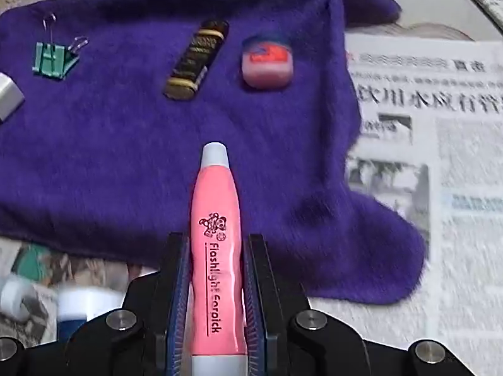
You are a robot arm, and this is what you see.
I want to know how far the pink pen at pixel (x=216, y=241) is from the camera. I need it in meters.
0.111 meters, roughly.
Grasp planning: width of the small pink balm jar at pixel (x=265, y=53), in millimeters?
Something like 33 millimeters.
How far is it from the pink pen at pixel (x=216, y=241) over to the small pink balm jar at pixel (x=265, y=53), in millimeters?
Roughly 165 millimeters.
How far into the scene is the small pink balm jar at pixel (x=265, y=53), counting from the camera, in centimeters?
The depth is 24.6 centimeters.
